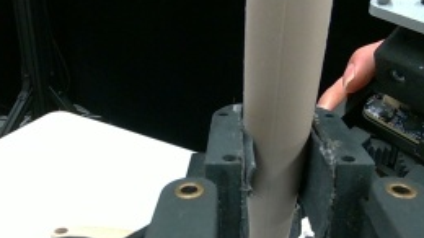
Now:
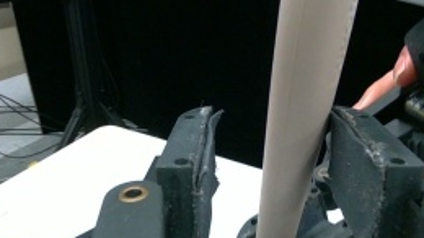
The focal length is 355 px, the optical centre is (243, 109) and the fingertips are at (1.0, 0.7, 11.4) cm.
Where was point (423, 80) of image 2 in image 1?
[377, 89]
